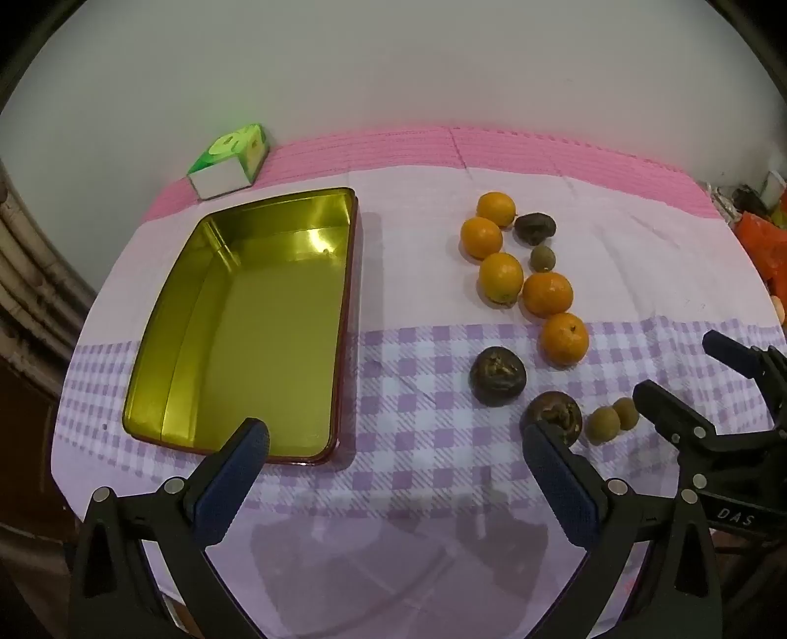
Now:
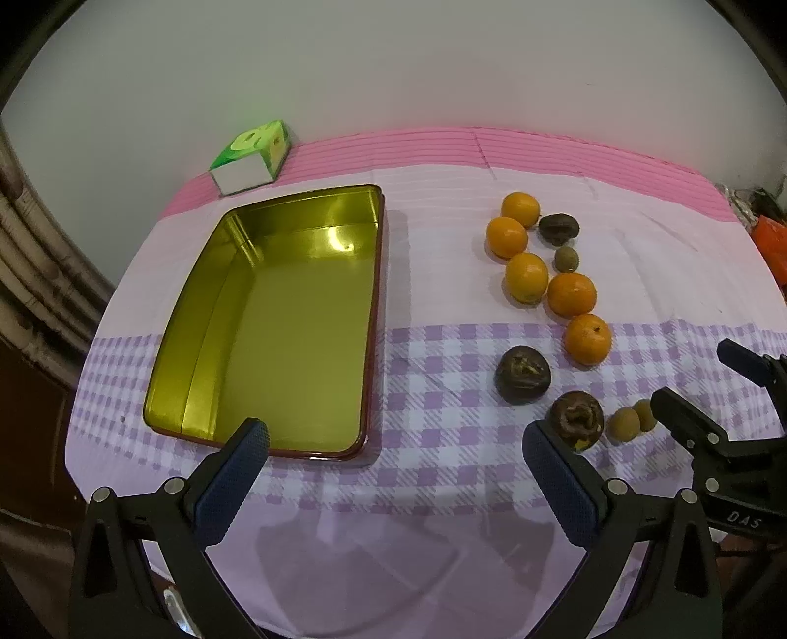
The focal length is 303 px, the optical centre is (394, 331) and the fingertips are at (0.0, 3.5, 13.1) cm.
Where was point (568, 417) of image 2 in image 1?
[545, 418]
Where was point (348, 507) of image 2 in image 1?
[324, 511]
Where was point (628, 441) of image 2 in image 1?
[609, 440]
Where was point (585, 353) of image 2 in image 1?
[562, 352]
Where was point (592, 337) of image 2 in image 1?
[569, 337]
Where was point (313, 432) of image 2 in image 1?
[288, 436]
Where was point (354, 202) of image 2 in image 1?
[328, 205]
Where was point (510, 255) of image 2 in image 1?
[485, 256]
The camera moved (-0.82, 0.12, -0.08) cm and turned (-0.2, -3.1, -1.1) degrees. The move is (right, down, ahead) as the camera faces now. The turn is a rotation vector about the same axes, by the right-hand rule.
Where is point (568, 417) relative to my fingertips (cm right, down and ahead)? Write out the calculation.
Same point in image 1: (545, 418)
Lens distortion: too large to triangulate
Depth by eye ≈ 16.1 cm
Right of the camera ≈ 10.9 cm
Down from the camera ≈ 5.4 cm
Offset = (right, down, depth) - fingertips = (10.9, 5.4, 16.1) - (0.0, 3.5, 13.1) = (10.9, 1.9, 3.0) cm
Would closing now pinch that exact spot? no
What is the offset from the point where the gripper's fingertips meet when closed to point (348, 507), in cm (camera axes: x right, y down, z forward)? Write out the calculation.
Same point in image 1: (324, 511)
Lens distortion: too large to triangulate
Depth by eye ≈ 16.9 cm
Right of the camera ≈ -2.9 cm
Down from the camera ≈ 11.2 cm
Offset = (right, down, depth) - fingertips = (-2.9, 11.2, 16.9) - (0.0, 3.5, 13.1) = (-2.9, 7.7, 3.8) cm
Would closing now pinch that exact spot? no
